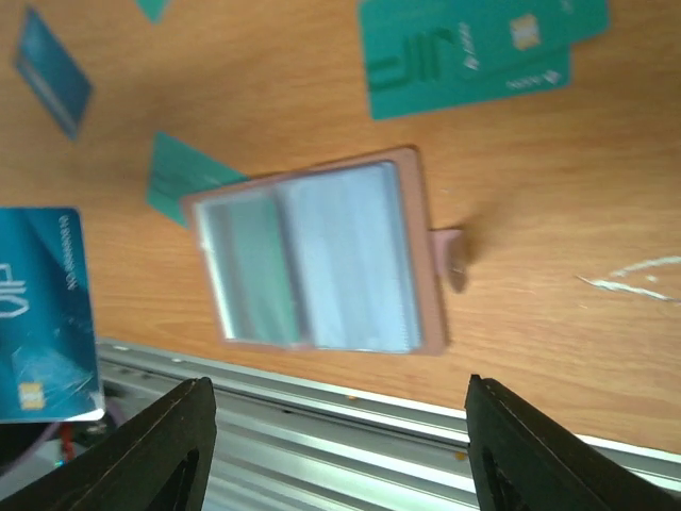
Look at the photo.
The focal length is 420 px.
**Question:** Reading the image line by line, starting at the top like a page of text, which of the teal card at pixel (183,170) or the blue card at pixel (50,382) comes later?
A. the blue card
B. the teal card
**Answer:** A.

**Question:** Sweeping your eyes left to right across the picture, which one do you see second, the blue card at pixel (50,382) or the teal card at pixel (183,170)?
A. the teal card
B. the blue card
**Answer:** A.

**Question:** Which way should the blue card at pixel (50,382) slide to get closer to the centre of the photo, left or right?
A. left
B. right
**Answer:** B.

